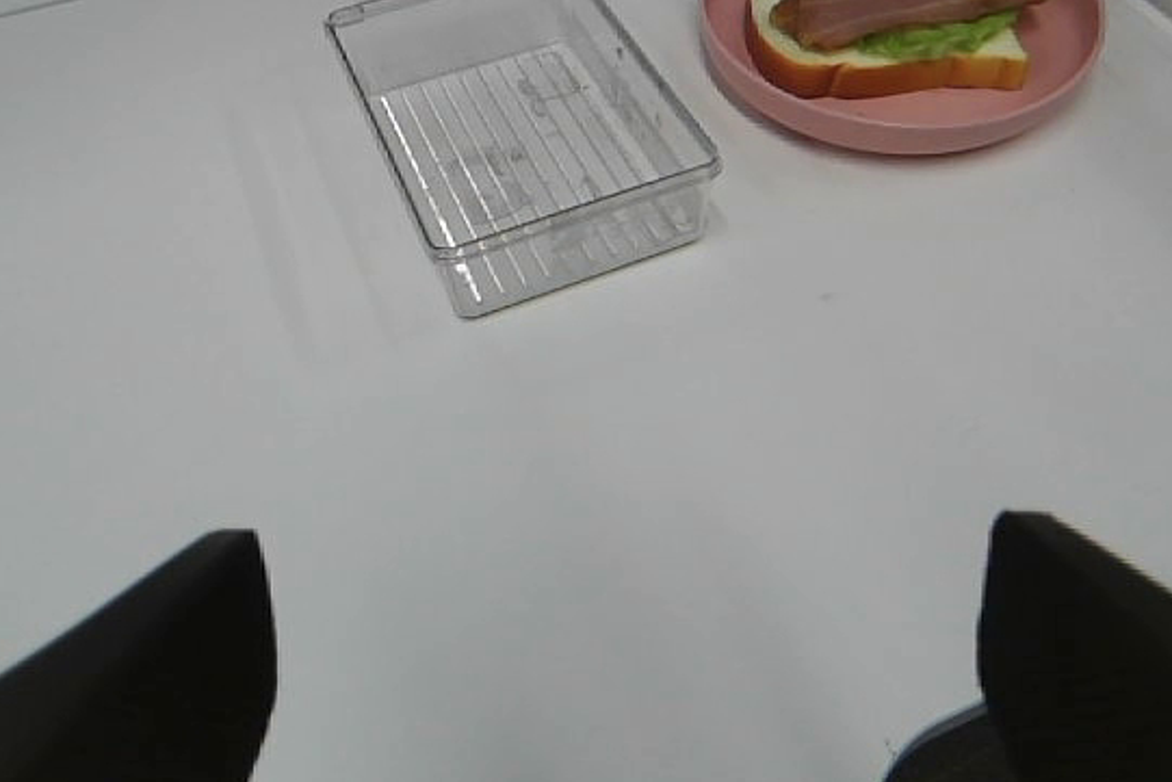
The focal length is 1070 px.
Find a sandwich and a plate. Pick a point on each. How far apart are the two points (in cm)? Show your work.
Sandwich: pixel (906, 9), depth ≈ 54.7 cm
Plate: pixel (1064, 27), depth ≈ 56.3 cm
Offset in the image plane ≈ 8.7 cm
Depth offset = 56.3 - 54.7 = 1.6 cm
Distance = sqrt(offset in the image plane^2 + depth offset^2) = sqrt(8.7^2 + 1.6^2) = 8.8 cm
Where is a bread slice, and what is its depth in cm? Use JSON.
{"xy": [809, 74], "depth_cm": 54.6}
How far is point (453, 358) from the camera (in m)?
0.455
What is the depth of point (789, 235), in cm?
49.7
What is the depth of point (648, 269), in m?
0.485
